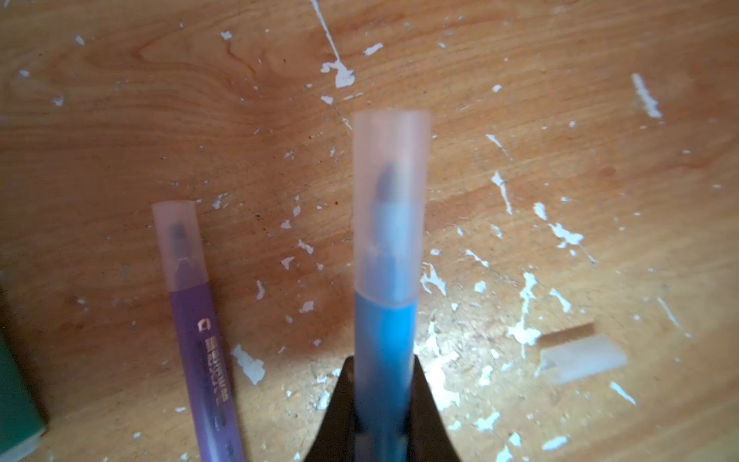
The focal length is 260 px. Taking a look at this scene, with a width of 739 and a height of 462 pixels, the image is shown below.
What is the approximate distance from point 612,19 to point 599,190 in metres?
0.093

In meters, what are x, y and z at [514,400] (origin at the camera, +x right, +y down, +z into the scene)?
(0.074, 0.090, 0.139)

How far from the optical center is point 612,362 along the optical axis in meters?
0.145

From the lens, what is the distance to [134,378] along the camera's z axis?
120mm

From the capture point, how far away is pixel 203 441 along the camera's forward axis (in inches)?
4.33

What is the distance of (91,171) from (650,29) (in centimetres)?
30.5

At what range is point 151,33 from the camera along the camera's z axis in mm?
123

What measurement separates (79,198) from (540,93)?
0.770 ft

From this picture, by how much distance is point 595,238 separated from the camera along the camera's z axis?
14.6 cm

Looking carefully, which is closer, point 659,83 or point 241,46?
point 241,46

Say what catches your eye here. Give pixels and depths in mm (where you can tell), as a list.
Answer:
- purple pen (207, 360): 112 mm
- green pen (16, 391)
- blue pen (384, 352): 59 mm
- clear pen cap (389, 191)

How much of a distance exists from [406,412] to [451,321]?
0.079 metres

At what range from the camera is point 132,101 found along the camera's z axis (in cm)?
12.1

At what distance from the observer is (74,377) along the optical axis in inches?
4.62

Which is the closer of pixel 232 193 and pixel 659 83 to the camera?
pixel 232 193

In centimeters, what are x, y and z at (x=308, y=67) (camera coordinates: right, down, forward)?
(-3.4, -7.3, 13.0)

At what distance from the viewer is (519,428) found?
0.139m

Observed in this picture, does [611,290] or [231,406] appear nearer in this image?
[231,406]
